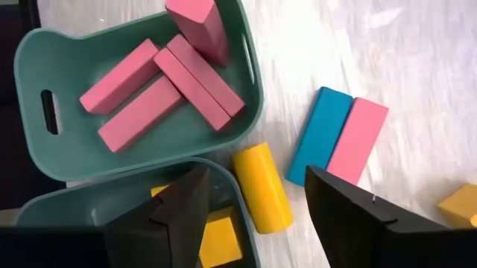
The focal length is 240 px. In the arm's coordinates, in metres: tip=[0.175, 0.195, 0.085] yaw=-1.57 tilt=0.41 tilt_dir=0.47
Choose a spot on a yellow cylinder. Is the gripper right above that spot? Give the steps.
Yellow cylinder: at (254, 164)
Where the gripper would land: (271, 160)
Gap right in the picture ~ -0.012 m
Gap up in the picture ~ -0.003 m
Picture right, in the arm's axes = (cos(yaw), sin(yaw)) = (cos(-1.57), sin(-1.57)) = (0.001, -1.000)
Picture up, in the arm's axes = (-sin(yaw), cos(yaw)) = (1.000, 0.001)
Move = gap right * picture right + gap up * picture up = -0.012 * (0.001, -1.000) + (-0.003) * (1.000, 0.001) = (-0.003, 0.012) m
Target = tip + move = (0.175, 0.195) + (-0.003, 0.012) = (0.172, 0.207) m
Length of the move = sqrt((-0.003)**2 + 0.012**2) = 0.012 m
Lined up (within 0.02 m)? 0.012 < 0.02, so yes
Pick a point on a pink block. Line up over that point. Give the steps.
Pink block: at (136, 69)
Where the gripper would land: (271, 160)
Gap right in the picture ~ -0.101 m
Gap up in the picture ~ 0.067 m
Picture right, in the arm's axes = (cos(yaw), sin(yaw)) = (cos(-1.57), sin(-1.57)) = (0.001, -1.000)
Picture up, in the arm's axes = (-sin(yaw), cos(yaw)) = (1.000, 0.001)
Move = gap right * picture right + gap up * picture up = -0.101 * (0.001, -1.000) + 0.067 * (1.000, 0.001) = (0.067, 0.101) m
Target = tip + move = (0.175, 0.195) + (0.067, 0.101) = (0.242, 0.296) m
Length of the move = sqrt(0.067**2 + 0.101**2) = 0.121 m
Lined up already (within 0.02 m)? 0.121 >= 0.02, so no
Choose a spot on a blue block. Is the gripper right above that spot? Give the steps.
Blue block: at (326, 118)
Where the gripper would land: (271, 160)
Gap right in the picture ~ 0.039 m
Gap up in the picture ~ 0.030 m
Picture right, in the arm's axes = (cos(yaw), sin(yaw)) = (cos(-1.57), sin(-1.57)) = (0.001, -1.000)
Picture up, in the arm's axes = (-sin(yaw), cos(yaw)) = (1.000, 0.001)
Move = gap right * picture right + gap up * picture up = 0.039 * (0.001, -1.000) + 0.030 * (1.000, 0.001) = (0.030, -0.039) m
Target = tip + move = (0.175, 0.195) + (0.030, -0.039) = (0.205, 0.156) m
Length of the move = sqrt(0.030**2 + (-0.039)**2) = 0.049 m
Lined up (within 0.02 m)? 0.049 >= 0.02, so no
